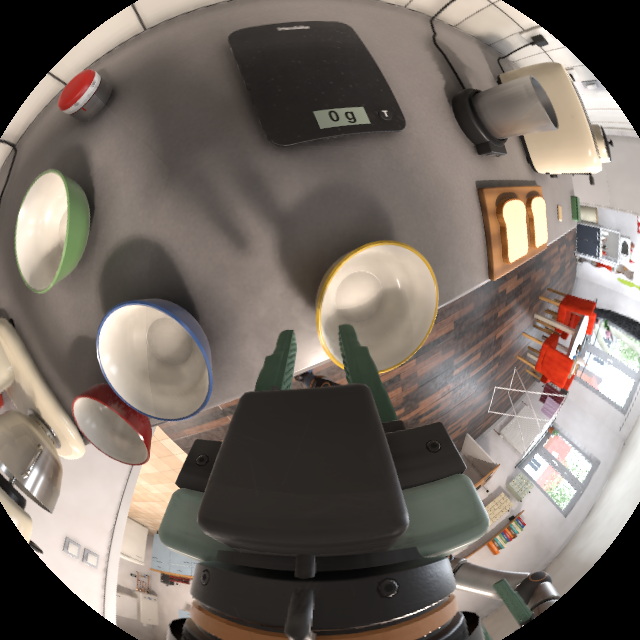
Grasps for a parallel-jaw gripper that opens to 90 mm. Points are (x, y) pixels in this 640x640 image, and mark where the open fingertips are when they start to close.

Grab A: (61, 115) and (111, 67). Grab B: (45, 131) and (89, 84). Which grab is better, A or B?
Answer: A

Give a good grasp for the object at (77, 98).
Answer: [[61, 121], [110, 70]]

